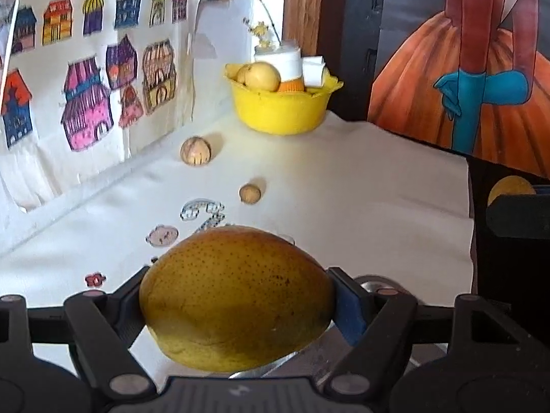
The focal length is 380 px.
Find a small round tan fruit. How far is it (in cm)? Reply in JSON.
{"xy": [250, 194], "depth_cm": 48.9}
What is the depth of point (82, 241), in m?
0.411
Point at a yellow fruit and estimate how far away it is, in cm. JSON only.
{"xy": [261, 75], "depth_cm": 58.3}
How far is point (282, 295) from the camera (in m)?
0.107
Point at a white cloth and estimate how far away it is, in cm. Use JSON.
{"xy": [363, 187], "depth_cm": 54.1}
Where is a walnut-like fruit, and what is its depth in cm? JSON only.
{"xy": [194, 151], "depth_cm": 56.0}
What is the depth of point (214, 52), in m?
0.661
